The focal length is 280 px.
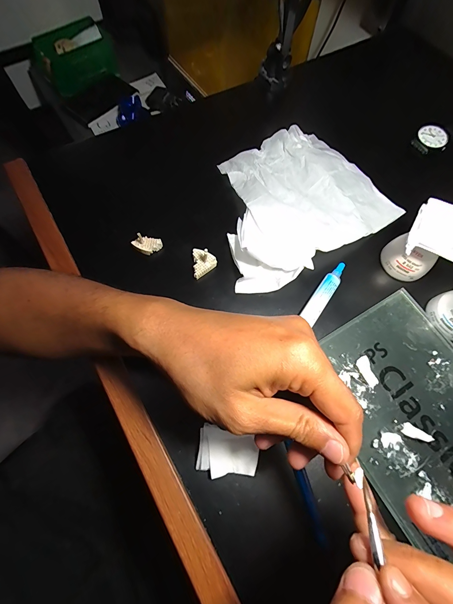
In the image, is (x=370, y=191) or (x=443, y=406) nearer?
(x=443, y=406)

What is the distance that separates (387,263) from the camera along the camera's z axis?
311mm

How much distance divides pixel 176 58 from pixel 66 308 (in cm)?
69.1

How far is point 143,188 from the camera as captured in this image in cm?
50.0

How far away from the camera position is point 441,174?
0.392 metres

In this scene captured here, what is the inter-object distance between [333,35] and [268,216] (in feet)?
1.667

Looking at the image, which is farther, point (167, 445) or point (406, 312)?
point (406, 312)

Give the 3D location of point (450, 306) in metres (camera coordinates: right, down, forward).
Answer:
(0.220, 0.004, 0.276)

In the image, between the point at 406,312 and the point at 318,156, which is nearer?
the point at 406,312

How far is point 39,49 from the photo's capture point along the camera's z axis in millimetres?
615

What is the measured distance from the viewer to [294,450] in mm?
179

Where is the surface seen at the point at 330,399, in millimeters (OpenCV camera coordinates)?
(55, 51, 149)

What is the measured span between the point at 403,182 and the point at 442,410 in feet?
1.053

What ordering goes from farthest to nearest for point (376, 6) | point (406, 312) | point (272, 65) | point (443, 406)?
point (376, 6)
point (272, 65)
point (406, 312)
point (443, 406)

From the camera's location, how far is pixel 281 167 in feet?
1.158

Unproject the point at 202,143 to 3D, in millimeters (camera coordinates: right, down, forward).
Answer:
(-40, -264, 467)

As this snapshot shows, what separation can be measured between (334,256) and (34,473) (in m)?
0.536

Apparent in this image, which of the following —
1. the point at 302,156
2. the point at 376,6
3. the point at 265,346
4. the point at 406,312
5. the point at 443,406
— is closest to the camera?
the point at 265,346

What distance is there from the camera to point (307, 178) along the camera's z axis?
34.8 centimetres

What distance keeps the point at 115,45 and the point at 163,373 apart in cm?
80.3

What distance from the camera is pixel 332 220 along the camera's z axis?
12.49 inches

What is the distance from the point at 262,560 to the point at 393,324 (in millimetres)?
239

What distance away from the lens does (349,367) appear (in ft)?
0.873
